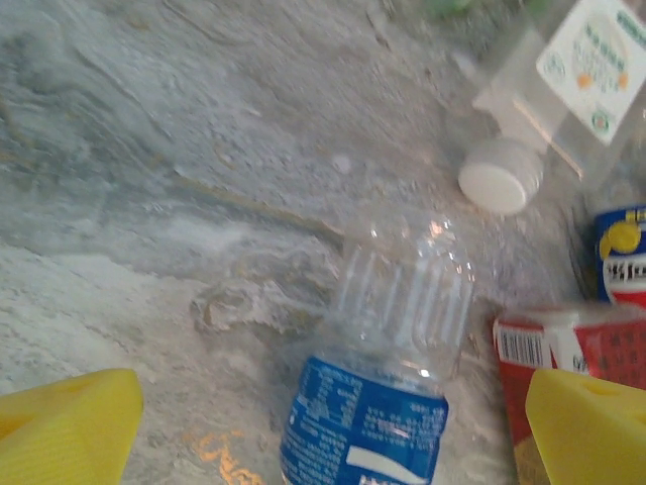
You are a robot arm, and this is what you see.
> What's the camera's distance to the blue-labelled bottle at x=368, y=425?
14cm, roughly.
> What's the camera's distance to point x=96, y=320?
17cm, roughly.
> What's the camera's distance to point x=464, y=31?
26cm, roughly.
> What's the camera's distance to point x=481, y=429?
23cm, roughly.
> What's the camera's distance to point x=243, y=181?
20cm, roughly.
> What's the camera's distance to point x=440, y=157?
24cm, roughly.
